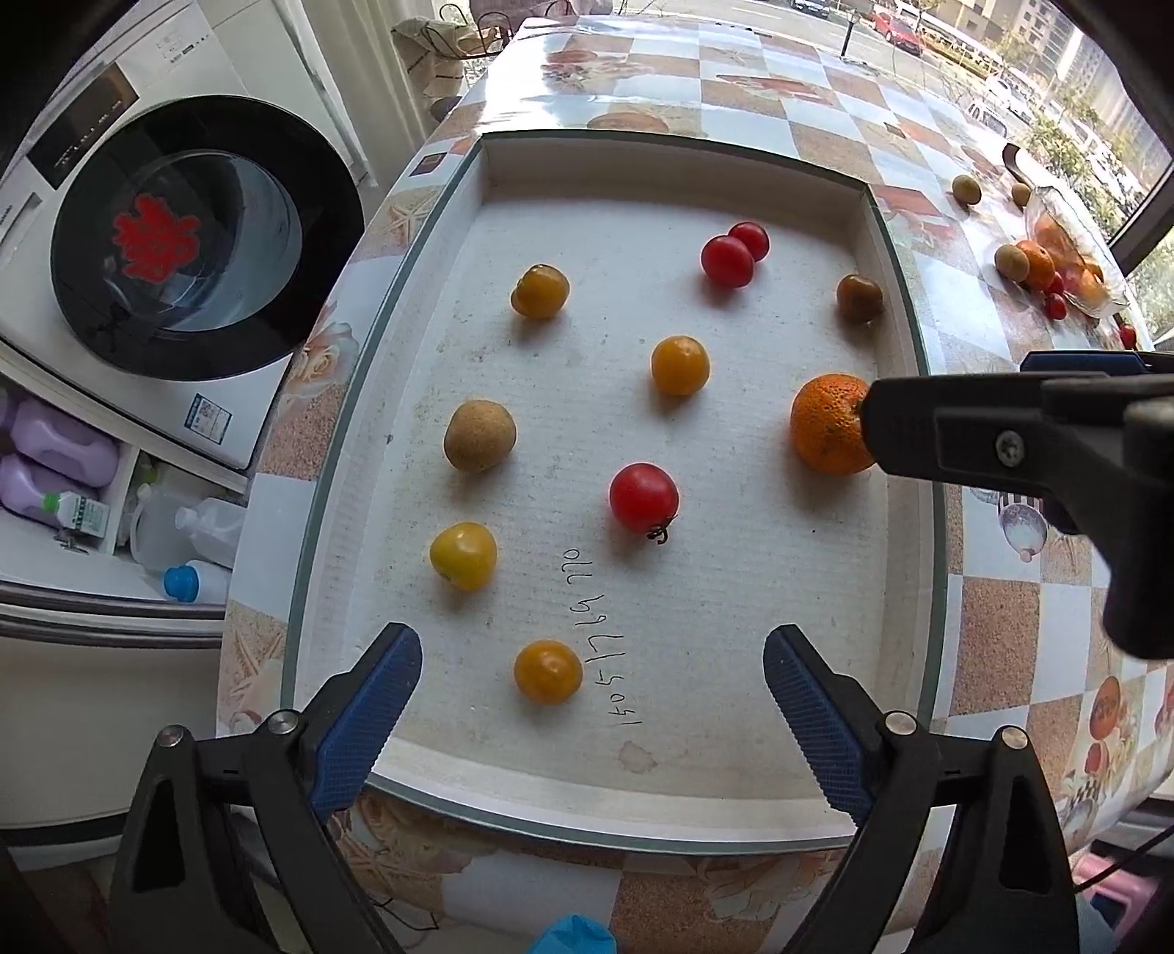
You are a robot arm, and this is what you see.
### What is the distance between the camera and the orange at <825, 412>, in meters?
The orange at <825, 412> sits about 0.134 meters away.

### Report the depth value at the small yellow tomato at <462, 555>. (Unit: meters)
Roughly 0.137 meters.

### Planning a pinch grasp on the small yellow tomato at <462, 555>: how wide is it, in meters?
Something like 0.021 meters.

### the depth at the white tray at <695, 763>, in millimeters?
Depth: 134 millimeters.

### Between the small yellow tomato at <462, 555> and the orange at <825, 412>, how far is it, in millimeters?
It's about 127 millimeters.

